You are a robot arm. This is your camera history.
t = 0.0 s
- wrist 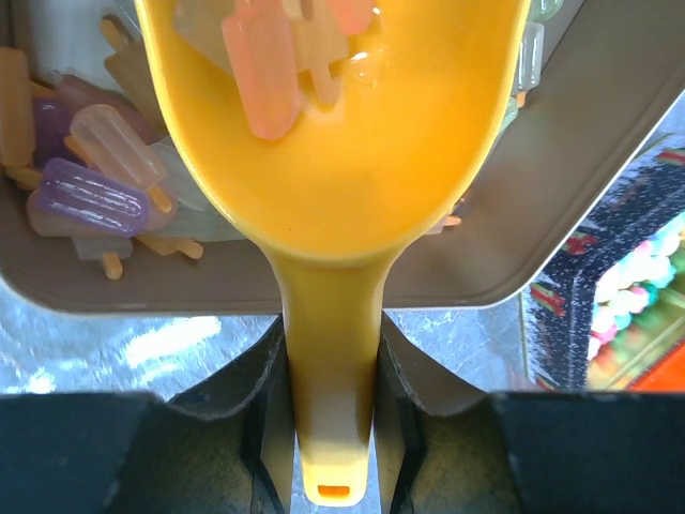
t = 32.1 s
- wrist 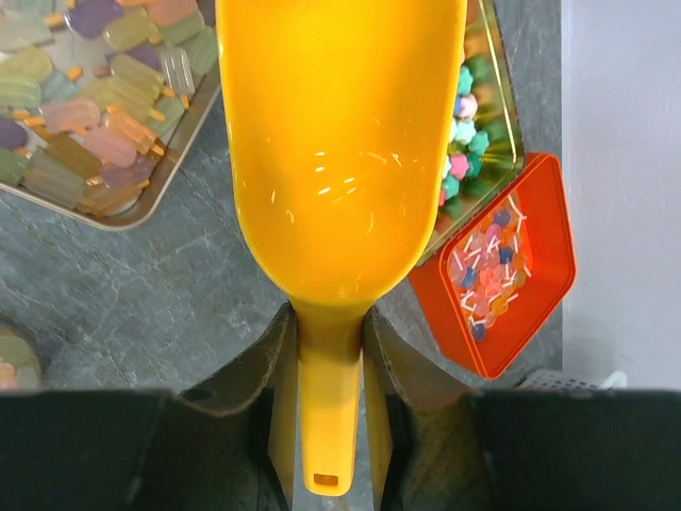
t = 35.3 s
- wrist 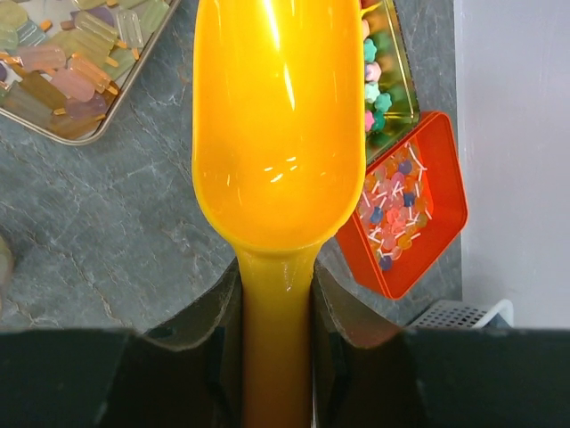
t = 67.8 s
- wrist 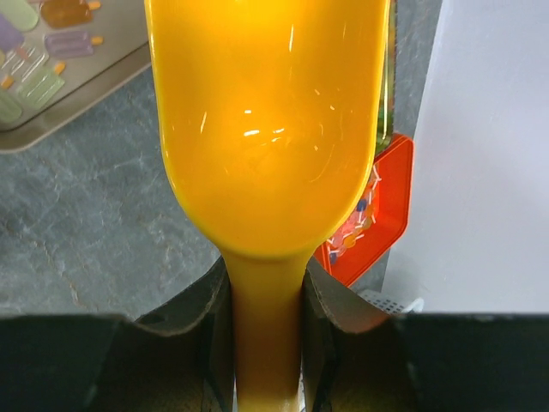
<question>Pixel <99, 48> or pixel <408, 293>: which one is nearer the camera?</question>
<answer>Pixel <99, 48> sits closer.</answer>
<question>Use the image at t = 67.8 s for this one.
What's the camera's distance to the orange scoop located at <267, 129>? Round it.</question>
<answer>9 centimetres.</answer>
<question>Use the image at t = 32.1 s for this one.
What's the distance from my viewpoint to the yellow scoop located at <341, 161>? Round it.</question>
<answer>Close to 11 centimetres.</answer>
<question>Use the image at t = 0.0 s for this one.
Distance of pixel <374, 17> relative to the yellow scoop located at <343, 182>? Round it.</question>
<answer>Roughly 3 centimetres.</answer>
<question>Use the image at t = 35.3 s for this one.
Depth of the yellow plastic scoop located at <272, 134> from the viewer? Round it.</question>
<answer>Somewhere near 12 centimetres.</answer>
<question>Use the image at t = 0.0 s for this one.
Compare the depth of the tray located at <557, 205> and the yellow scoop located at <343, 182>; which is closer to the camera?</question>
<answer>The yellow scoop, by the look of it.</answer>
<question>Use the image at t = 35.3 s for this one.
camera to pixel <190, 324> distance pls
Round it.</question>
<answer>Depth: 8 centimetres.</answer>
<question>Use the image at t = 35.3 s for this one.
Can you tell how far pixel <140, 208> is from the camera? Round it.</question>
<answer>Its depth is about 30 centimetres.</answer>
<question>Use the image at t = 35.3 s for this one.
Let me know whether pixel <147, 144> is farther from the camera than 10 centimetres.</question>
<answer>Yes.</answer>
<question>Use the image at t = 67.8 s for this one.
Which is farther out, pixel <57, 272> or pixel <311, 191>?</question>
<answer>My answer is pixel <57, 272>.</answer>
